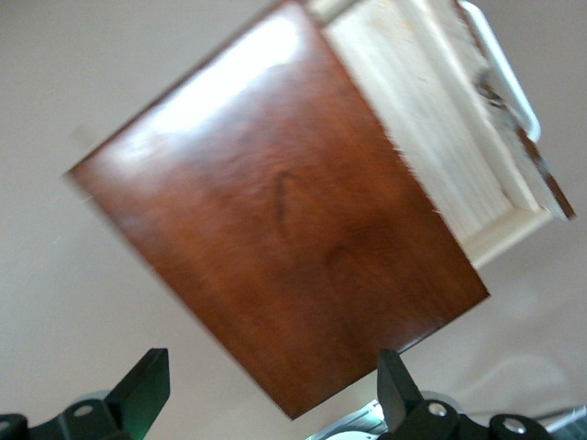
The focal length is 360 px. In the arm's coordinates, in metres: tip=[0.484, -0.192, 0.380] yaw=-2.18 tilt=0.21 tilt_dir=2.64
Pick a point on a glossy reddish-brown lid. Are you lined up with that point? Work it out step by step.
Glossy reddish-brown lid: pixel (275, 220)
Going straight down, the gripper lands at: (280, 234)
Offset right in the picture ~ -0.005 m
Offset up in the picture ~ 0.014 m
Picture right, in the arm's axes = (cos(yaw), sin(yaw)) = (cos(-2.18), sin(-2.18)) = (-0.572, -0.820)
Picture up, in the arm's axes = (-sin(yaw), cos(yaw)) = (0.820, -0.572)
Move = offset right * picture right + offset up * picture up = -0.005 * (-0.572, -0.820) + 0.014 * (0.820, -0.572) = (0.014, -0.004) m
Goal = tip + move = (0.484, -0.192) + (0.014, -0.004) = (0.498, -0.196) m
Length of the move = sqrt(0.014**2 + (-0.004)**2) = 0.015 m
Lined up (within 0.02 m)? 0.015 < 0.02, so yes
